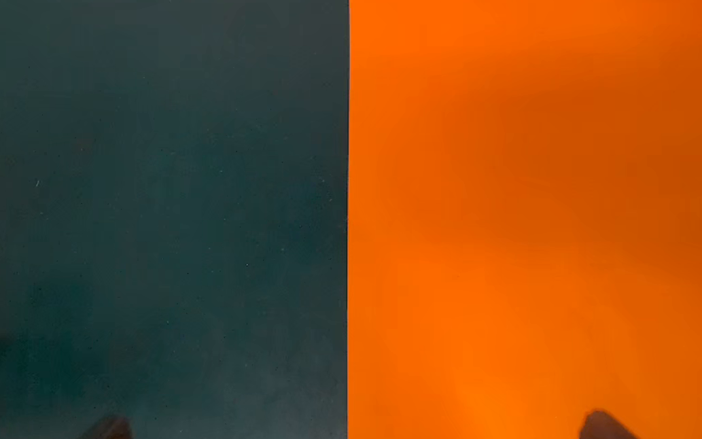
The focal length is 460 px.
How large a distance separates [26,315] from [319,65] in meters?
0.317

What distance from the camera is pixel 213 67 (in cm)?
39.1

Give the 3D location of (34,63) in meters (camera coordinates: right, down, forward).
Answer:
(-0.337, -0.156, 0.467)

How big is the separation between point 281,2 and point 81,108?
0.712 ft

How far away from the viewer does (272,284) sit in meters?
0.328

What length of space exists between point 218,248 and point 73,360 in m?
0.145

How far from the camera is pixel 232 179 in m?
0.359

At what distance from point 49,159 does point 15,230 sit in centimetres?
6.7

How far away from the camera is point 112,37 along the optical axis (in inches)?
17.32

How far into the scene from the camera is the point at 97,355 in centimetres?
35.8

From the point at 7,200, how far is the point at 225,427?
30.7 centimetres

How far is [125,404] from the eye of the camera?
34.1 cm

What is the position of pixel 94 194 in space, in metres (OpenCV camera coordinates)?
(-0.227, -0.022, 0.398)

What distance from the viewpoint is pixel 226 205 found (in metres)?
0.355

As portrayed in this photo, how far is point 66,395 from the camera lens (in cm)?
35.8

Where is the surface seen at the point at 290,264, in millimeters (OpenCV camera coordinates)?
(-43, 28, 328)

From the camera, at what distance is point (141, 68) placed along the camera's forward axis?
41.7cm
